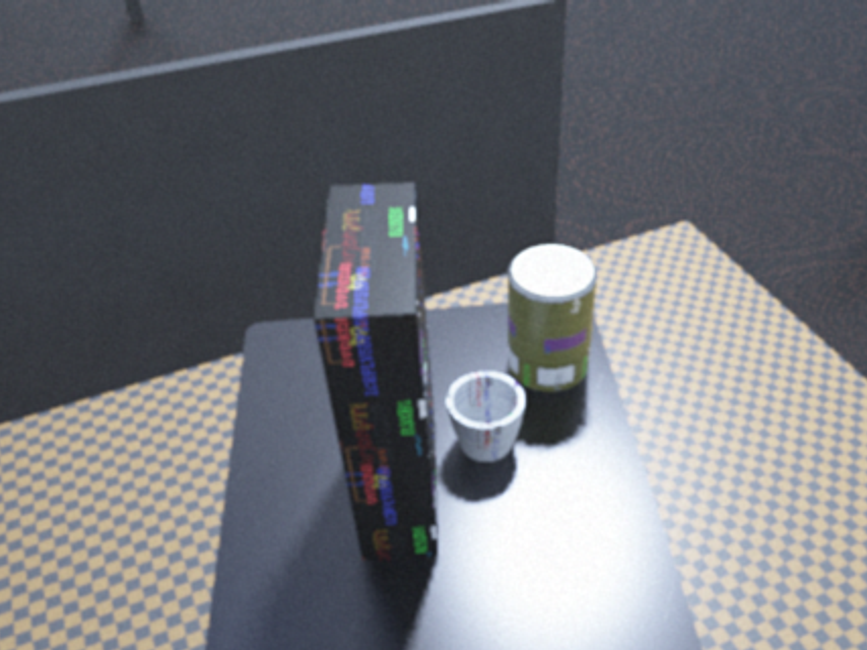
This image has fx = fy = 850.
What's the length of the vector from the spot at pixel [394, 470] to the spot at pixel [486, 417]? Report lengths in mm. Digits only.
173
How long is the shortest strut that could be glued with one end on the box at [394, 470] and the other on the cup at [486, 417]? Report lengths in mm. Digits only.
12
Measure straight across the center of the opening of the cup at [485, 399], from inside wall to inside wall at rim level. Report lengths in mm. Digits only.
53
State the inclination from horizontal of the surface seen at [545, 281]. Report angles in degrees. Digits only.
0
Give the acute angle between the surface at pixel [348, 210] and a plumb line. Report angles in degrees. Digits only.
90
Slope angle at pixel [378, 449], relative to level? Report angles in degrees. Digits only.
90
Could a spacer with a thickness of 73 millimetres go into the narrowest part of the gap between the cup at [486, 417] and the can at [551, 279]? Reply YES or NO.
NO.
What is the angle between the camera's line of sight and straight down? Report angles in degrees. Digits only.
49
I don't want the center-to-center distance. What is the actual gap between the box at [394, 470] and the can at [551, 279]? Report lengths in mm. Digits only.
84
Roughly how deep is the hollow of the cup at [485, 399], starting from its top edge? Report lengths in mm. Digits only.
47
